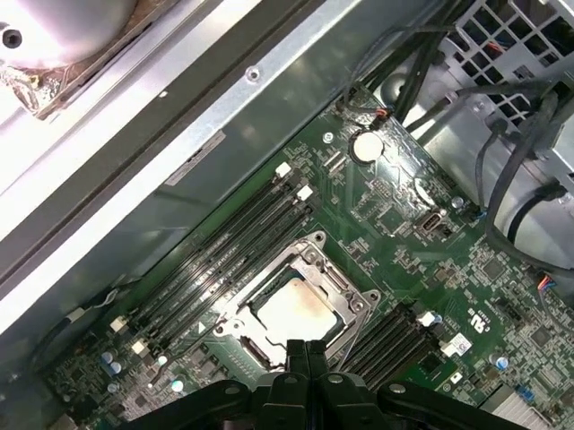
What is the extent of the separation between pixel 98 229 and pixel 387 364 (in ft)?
0.696

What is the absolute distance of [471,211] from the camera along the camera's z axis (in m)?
0.246

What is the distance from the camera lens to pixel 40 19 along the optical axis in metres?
0.239

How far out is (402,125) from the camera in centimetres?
24.8

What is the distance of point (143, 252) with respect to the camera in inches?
7.83

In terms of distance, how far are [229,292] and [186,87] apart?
172mm

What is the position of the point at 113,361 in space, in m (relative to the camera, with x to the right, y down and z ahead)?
(-0.118, 0.098, 0.243)

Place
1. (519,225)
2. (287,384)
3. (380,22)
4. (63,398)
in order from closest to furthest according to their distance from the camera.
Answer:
(287,384), (380,22), (63,398), (519,225)

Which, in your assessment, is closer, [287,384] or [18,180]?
[287,384]

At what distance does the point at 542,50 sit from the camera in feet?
0.641

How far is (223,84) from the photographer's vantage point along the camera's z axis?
98 mm

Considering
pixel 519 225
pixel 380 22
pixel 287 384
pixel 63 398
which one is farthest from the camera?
pixel 519 225

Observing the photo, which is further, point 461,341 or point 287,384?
point 461,341

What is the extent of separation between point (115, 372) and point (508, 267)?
0.281 meters

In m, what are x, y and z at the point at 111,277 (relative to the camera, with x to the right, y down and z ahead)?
(-0.097, 0.033, 0.199)

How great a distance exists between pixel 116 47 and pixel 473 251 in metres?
0.302

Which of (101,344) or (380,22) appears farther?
(101,344)

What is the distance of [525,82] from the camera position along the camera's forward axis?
21.9 centimetres

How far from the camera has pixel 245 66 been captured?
9.8cm

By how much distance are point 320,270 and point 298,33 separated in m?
0.170

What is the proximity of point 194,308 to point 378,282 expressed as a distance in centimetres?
12.9

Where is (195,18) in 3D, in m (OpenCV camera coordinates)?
(-0.069, -0.156, 0.274)

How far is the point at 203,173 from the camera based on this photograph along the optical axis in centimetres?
16.2
